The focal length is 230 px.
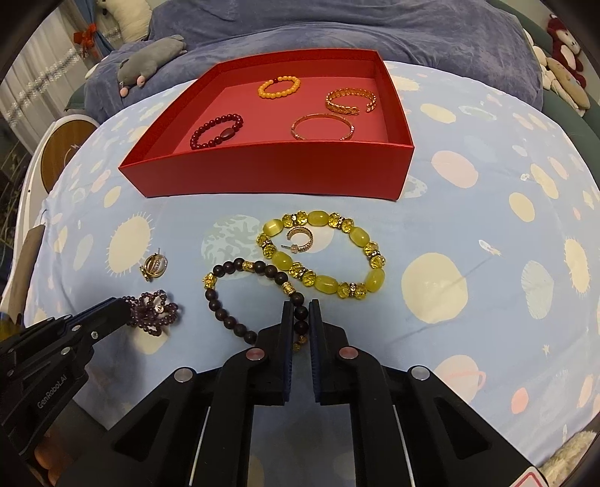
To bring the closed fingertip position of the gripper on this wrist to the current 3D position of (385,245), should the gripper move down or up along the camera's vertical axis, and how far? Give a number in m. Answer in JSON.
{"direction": "up", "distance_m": 0.041}

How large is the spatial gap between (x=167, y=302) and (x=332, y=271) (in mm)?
118

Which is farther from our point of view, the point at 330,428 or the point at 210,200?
the point at 210,200

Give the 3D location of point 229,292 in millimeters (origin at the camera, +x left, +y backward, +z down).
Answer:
(46, -144, 26)

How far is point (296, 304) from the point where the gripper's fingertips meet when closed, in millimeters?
8

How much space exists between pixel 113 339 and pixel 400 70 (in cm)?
52.0

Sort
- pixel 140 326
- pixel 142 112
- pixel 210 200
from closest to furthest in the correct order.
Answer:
pixel 140 326 < pixel 210 200 < pixel 142 112

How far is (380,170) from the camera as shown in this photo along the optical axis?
0.13 meters

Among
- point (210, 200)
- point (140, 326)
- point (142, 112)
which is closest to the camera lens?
point (140, 326)

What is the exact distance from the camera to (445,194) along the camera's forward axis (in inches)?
6.08

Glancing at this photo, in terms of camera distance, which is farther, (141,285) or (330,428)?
(141,285)

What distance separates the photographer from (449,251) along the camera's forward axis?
0.440 ft

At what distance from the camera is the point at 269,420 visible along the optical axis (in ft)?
0.34

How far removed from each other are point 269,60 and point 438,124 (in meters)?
0.25

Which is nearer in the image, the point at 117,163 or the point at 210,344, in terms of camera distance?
the point at 210,344

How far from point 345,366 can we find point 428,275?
0.09 metres

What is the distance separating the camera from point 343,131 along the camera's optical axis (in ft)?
0.65

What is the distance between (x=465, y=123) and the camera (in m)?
0.20

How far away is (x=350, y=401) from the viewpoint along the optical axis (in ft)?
0.21

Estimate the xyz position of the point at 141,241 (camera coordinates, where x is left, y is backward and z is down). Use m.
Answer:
(0.145, -0.175, -0.010)

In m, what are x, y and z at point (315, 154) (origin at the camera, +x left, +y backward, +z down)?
(-0.009, -0.130, -0.058)

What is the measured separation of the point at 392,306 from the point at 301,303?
0.174ft

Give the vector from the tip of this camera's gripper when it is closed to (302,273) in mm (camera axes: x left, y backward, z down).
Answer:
(0, -10, -24)

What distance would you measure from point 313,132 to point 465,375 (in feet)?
0.76

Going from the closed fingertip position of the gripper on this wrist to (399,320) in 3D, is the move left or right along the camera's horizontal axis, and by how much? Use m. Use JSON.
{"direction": "right", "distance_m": 0.055}

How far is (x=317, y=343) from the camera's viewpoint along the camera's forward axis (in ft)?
0.27

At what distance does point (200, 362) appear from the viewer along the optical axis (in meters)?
0.12
